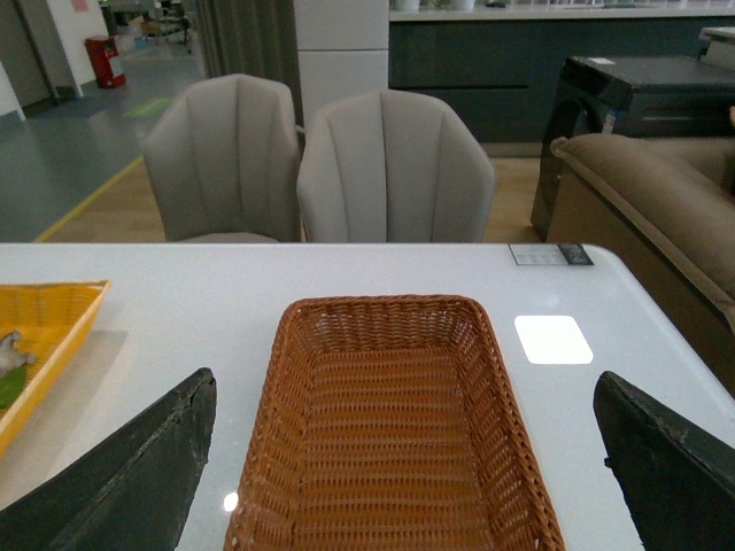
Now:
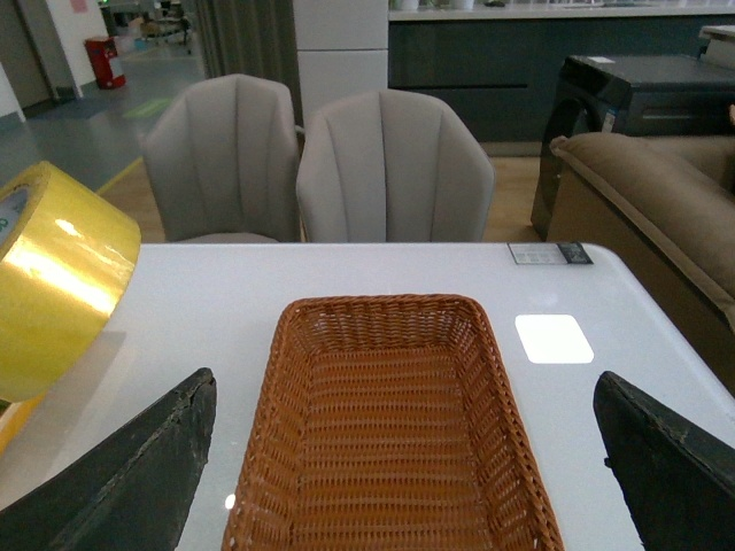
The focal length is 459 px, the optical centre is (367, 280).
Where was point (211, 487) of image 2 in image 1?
[213, 487]
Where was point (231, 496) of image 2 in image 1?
[233, 496]
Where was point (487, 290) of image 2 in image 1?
[488, 291]
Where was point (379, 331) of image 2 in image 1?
[380, 331]
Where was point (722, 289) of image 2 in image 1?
[722, 291]
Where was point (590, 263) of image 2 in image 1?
[591, 264]
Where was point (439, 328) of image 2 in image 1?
[440, 329]
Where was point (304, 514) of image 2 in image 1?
[306, 514]
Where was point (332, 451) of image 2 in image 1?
[333, 451]
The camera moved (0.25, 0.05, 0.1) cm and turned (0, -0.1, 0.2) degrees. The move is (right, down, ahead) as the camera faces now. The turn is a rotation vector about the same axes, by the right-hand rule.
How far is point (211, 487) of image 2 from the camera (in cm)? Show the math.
In image 1: (213, 487)
Lens distortion: small
With the camera's turn undone = (213, 487) rotated by (0, 0.1, -0.2) degrees = (215, 487)
Parallax in x = 215 − 211 = 4 px, too small to triangulate
Depth by eye ≈ 43.2 cm
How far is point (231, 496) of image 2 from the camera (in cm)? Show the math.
In image 1: (233, 496)
Lens distortion: small
With the camera's turn undone = (233, 496) rotated by (0, 0.1, -0.2) degrees = (235, 496)
Parallax in x = 235 − 231 = 4 px, too small to triangulate
Depth by eye ≈ 42.4 cm
